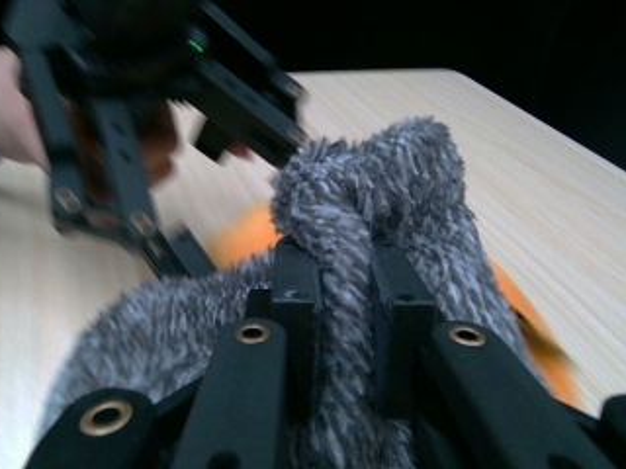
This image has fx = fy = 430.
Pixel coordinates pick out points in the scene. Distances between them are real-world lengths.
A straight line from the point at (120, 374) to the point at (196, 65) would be 12.2 centimetres long.
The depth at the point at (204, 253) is 14.3 centimetres.
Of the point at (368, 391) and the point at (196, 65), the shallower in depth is the point at (368, 391).
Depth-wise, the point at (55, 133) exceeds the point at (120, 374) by 4.5 centimetres.
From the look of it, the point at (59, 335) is 21.4 centimetres from the camera.
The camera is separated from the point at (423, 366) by 7.0 centimetres.
